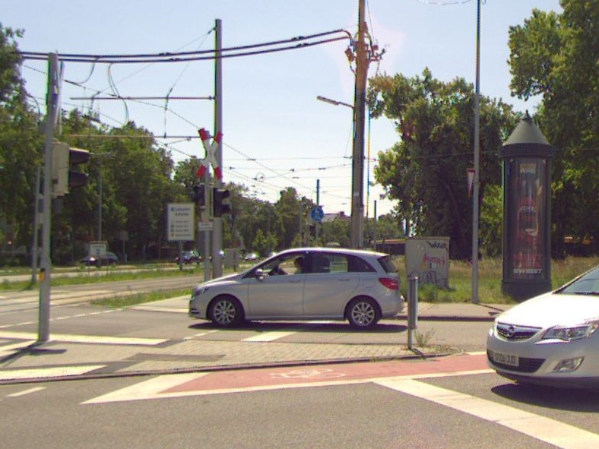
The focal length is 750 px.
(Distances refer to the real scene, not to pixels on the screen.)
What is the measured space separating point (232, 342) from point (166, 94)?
21.0 m

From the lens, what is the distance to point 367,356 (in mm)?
10323

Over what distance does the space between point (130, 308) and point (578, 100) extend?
1162 inches

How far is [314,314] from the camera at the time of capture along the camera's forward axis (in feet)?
48.6

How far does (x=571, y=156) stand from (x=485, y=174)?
7.58 m

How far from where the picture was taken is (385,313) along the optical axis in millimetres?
14408

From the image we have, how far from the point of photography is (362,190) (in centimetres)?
2400

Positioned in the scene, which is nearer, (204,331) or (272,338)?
(272,338)

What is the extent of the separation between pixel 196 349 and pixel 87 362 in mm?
1744

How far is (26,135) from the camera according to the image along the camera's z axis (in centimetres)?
7438

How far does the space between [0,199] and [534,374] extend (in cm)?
7207

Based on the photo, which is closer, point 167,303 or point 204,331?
point 204,331

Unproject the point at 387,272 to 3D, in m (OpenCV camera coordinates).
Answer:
(1.74, 0.91, 14.56)

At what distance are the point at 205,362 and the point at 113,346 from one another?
2249 millimetres

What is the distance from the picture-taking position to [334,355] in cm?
1037

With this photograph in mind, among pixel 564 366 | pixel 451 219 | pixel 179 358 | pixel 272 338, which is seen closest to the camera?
pixel 564 366

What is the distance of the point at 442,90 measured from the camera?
46906mm

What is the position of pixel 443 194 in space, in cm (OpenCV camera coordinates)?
(971, -192, 4954)

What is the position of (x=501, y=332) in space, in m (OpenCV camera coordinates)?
(2.06, 1.06, 7.40)

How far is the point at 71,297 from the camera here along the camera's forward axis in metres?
23.0

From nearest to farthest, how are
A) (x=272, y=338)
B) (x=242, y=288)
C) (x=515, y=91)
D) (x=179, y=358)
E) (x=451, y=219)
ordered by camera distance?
(x=179, y=358) < (x=272, y=338) < (x=242, y=288) < (x=515, y=91) < (x=451, y=219)

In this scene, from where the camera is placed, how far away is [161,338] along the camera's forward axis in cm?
1222

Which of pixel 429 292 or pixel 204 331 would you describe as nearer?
pixel 204 331
